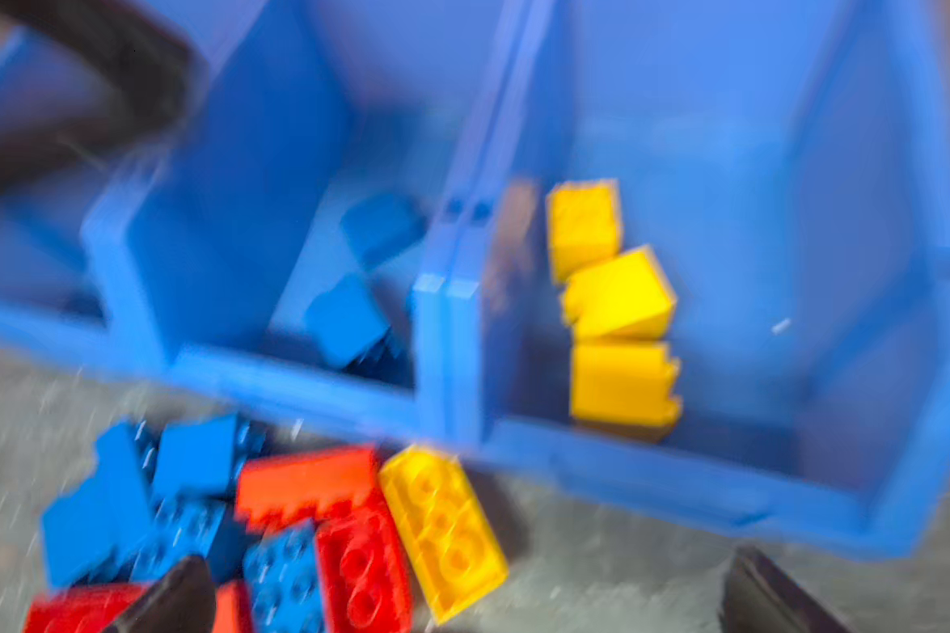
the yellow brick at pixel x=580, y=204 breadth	3.5 cm
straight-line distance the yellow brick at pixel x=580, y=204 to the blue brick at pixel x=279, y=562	20.9 cm
